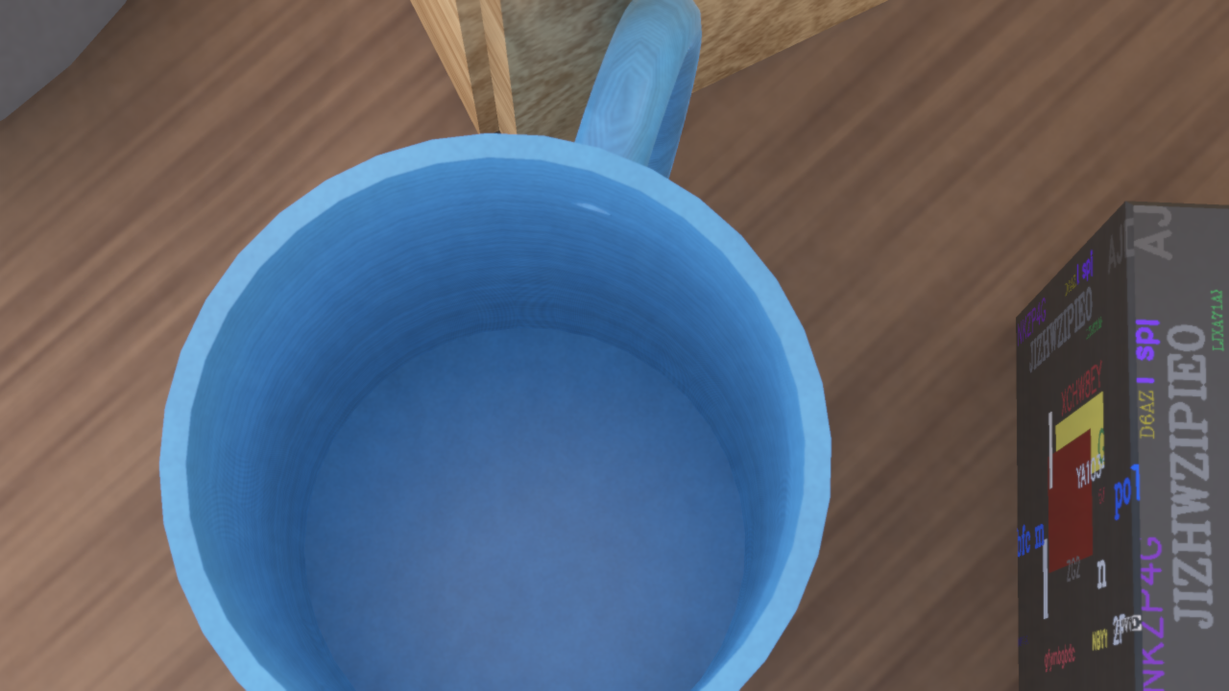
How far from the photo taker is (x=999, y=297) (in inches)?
12.44

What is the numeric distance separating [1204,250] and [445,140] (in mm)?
101

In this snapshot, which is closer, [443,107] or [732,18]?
[732,18]

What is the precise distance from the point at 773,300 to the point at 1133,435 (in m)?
0.056

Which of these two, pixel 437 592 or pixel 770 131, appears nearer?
pixel 437 592

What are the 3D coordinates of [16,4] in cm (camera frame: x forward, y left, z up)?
(31.3, 9.9, 5.7)

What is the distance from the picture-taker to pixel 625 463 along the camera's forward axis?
305mm

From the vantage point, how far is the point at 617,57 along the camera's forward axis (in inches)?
9.41

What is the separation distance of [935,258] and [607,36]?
0.244ft

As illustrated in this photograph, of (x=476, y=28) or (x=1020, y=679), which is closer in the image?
(x=476, y=28)

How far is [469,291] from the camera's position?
283 mm

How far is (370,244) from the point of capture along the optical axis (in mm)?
242

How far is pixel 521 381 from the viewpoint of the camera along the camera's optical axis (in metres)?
0.308

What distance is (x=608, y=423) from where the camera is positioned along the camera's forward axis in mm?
307

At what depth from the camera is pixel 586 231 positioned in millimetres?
249

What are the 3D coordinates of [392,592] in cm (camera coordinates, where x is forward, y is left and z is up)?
(30.0, 3.5, -3.9)

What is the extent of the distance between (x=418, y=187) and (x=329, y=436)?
83mm
